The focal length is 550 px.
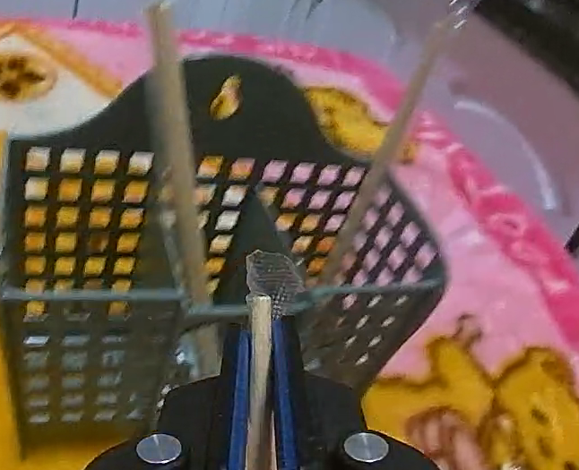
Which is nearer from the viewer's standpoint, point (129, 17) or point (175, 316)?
point (175, 316)

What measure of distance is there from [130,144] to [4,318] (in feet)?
0.293

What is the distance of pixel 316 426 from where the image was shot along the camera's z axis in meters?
0.085

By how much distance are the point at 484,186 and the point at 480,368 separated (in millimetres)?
233

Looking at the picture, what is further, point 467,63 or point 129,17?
point 129,17

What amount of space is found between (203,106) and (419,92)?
0.320 feet

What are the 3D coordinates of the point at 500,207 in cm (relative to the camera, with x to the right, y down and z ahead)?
(21.1, -2.6, 52.4)

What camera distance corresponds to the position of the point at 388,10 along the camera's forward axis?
2.720ft

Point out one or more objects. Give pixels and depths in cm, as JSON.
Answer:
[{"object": "caddy", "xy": [198, 260], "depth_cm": 22.5}]

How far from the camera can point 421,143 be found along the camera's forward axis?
550mm

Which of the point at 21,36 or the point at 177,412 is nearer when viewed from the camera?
the point at 177,412

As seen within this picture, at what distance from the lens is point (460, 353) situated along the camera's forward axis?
1.183 ft

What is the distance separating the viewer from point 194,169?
23.4 cm

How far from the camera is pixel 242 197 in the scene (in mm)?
254

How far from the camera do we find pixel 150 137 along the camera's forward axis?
216 millimetres

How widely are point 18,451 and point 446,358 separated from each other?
0.867 ft

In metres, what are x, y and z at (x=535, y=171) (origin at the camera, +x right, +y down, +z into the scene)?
(0.286, -0.071, 0.594)

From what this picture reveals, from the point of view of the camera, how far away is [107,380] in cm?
20.2
